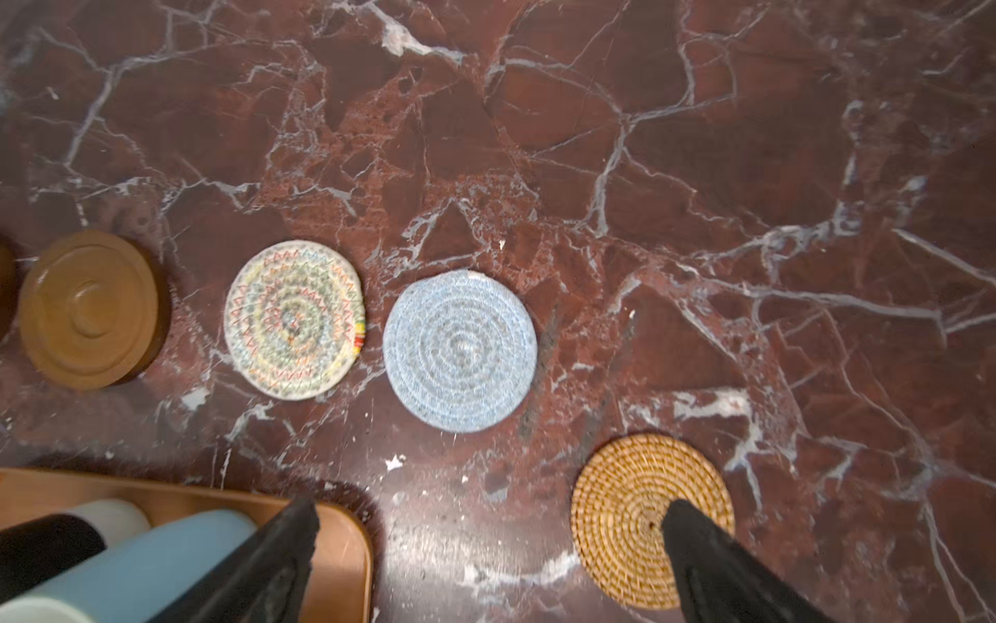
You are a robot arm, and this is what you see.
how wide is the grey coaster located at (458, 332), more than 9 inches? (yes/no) No.
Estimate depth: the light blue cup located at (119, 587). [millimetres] Approximately 166 millimetres.
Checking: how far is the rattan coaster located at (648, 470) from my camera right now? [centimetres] Approximately 23.6 centimetres.
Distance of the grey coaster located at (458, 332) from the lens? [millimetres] Approximately 246 millimetres.
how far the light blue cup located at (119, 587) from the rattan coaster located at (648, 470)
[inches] Approximately 11.5 inches.
